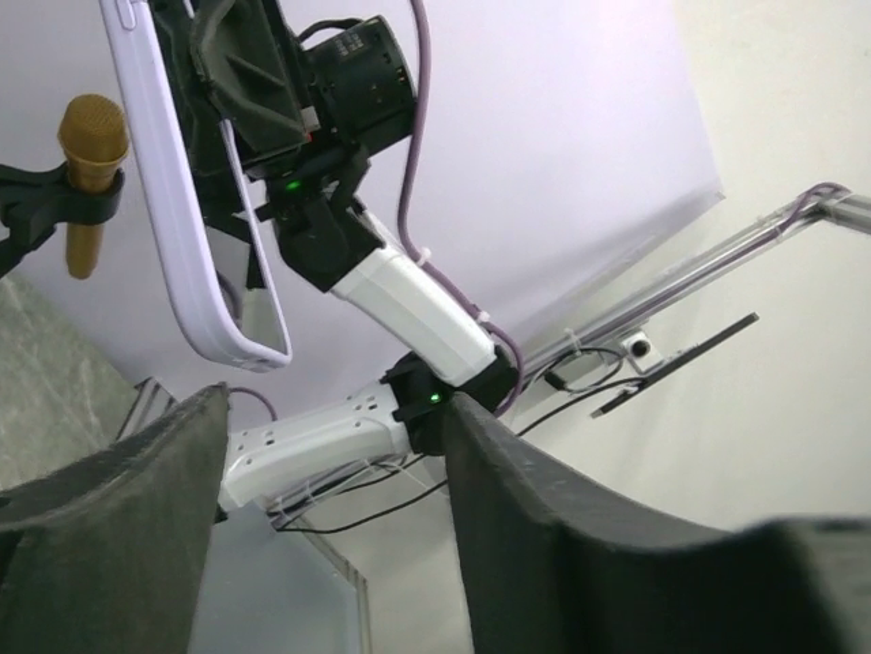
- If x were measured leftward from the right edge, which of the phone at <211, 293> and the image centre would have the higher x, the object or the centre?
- The object
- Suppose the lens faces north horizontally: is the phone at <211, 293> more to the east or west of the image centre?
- West
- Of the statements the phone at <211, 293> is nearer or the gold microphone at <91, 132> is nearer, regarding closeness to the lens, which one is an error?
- The gold microphone is nearer
